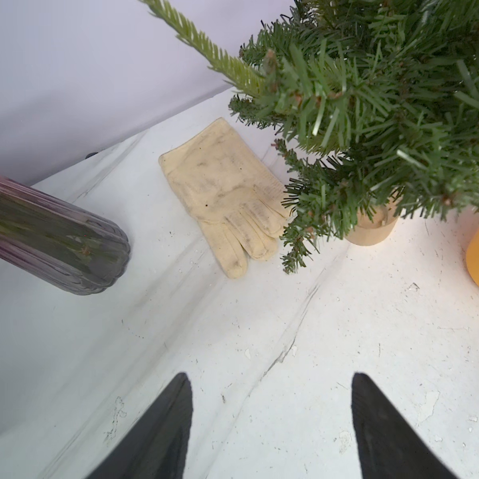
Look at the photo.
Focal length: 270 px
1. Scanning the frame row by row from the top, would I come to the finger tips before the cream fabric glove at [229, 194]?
no
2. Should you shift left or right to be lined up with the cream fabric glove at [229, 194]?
left
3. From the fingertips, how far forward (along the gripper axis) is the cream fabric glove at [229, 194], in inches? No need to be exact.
13in
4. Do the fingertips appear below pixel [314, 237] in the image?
yes
